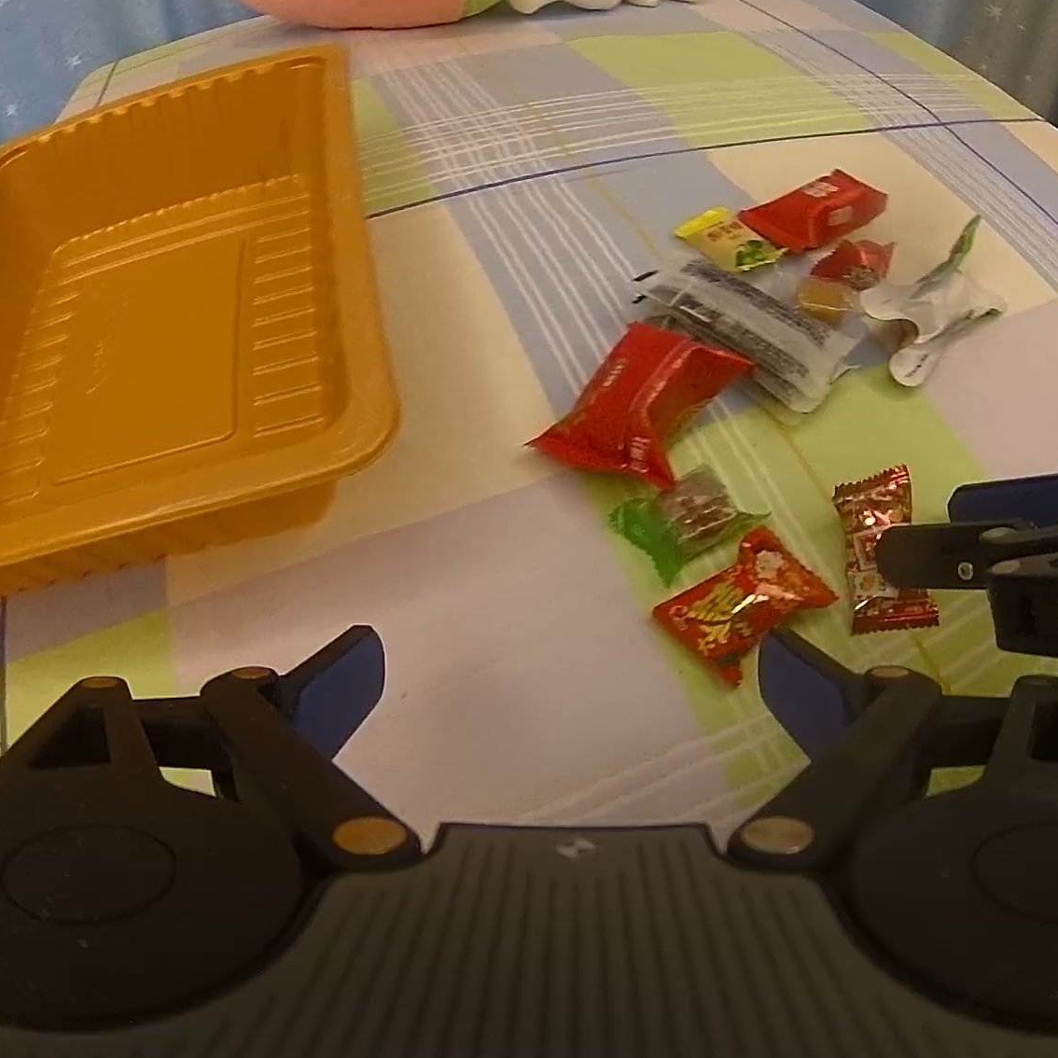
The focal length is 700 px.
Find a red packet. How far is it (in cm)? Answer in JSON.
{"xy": [657, 375], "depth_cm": 21.7}
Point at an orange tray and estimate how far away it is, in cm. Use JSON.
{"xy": [133, 358], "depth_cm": 25.5}
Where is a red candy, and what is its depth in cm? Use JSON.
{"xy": [823, 211], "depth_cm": 29.3}
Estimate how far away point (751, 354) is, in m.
0.245
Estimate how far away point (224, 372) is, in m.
0.251
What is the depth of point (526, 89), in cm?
39.8
